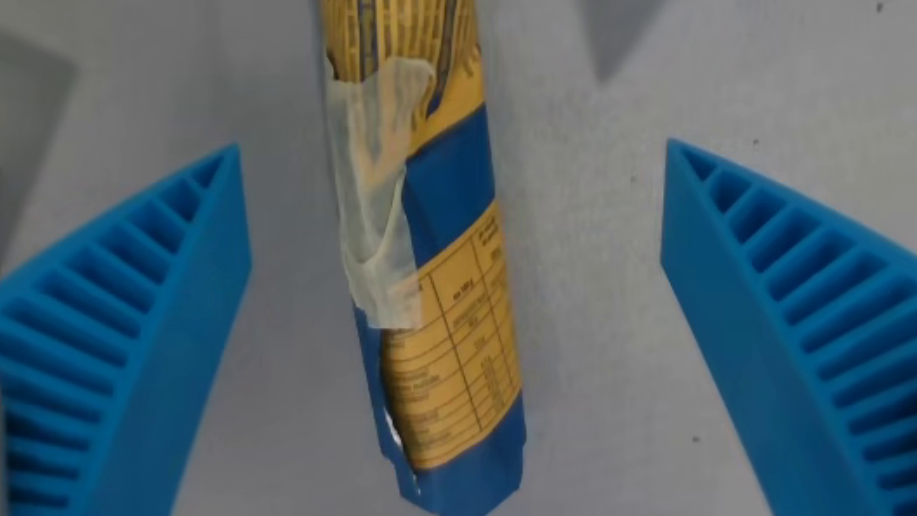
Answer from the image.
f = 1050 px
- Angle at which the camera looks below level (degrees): 59 deg
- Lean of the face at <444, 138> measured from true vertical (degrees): 41 deg
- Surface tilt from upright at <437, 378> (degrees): 62 deg
